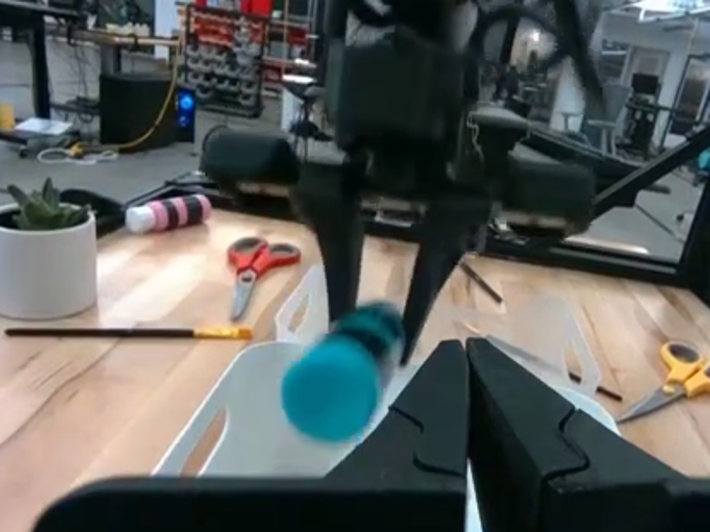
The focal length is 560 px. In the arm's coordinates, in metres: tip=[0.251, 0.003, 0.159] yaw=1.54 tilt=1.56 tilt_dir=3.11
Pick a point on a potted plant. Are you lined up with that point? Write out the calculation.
Potted plant: at (40, 230)
Where the gripper would land if lowered vertically: below the picture
Offset right in the picture ≈ -0.286 m
Offset up in the picture ≈ 0.307 m
Picture right, in the arm's axes = (cos(yaw), sin(yaw)) = (cos(1.54), sin(1.54)) = (0.031, 1.000)
Picture up, in the arm's axes = (-sin(yaw), cos(yaw)) = (-1.000, 0.031)
Move = offset right × picture right + offset up × picture up = -0.286 × (0.031, 1.000) + 0.307 × (-1.000, 0.031) = (-0.316, -0.276) m
New position = tip + move = (0.251, 0.003) + (-0.316, -0.276) = (-0.065, -0.273) m
Length of the move = √((-0.316)² + (-0.276)²) = 0.420 m
Lined up (within 0.02 m)? 0.420 ≥ 0.02, so no
